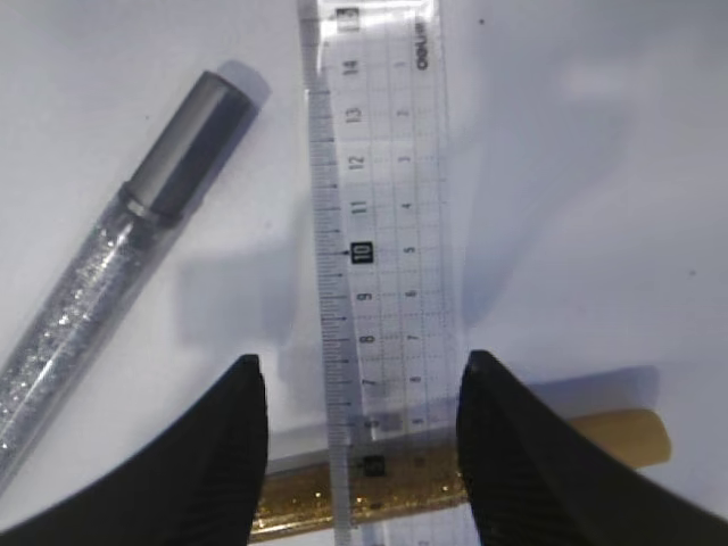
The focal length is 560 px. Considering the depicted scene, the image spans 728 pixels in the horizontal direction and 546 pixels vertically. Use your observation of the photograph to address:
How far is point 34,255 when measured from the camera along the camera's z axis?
130mm

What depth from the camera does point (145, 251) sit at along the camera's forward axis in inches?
4.71

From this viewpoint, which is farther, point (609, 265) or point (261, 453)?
point (609, 265)

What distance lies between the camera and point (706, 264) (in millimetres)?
134

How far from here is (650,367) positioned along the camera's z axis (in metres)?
0.140

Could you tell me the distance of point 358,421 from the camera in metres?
0.137

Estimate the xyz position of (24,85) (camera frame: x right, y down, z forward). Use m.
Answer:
(-0.074, -0.036, 0.122)

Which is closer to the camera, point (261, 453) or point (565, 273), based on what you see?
point (261, 453)

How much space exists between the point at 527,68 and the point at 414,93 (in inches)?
0.99

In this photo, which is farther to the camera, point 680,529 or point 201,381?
point 201,381

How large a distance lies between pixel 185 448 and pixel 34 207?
7.8cm

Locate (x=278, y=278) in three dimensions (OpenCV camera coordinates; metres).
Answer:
(-0.021, 0.006, 0.132)

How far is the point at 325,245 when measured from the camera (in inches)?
5.14

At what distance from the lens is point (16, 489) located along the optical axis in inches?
5.67

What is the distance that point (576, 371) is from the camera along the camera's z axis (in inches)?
5.49

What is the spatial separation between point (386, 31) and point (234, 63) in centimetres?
3.3

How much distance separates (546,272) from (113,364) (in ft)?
0.351
